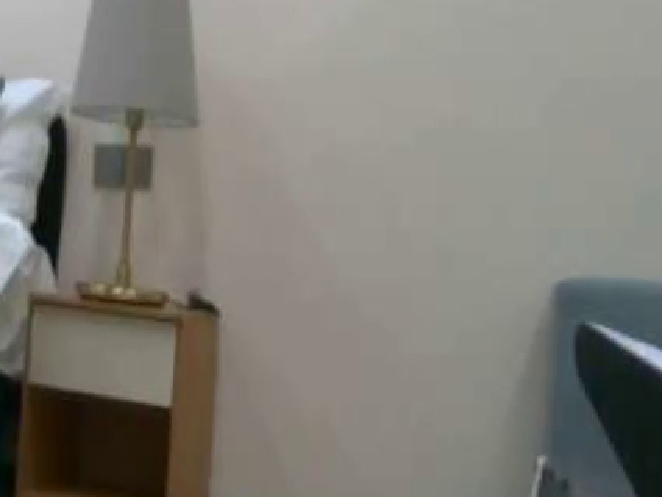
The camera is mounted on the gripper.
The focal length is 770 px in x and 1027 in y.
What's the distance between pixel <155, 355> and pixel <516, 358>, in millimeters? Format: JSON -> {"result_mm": 878}
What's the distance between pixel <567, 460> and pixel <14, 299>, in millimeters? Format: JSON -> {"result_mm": 1167}
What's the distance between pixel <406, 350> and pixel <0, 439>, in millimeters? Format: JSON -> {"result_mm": 1055}
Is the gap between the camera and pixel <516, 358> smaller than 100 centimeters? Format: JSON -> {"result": false}
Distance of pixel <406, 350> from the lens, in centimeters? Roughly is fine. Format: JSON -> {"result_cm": 199}
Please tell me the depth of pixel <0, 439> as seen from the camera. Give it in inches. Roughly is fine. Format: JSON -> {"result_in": 74}
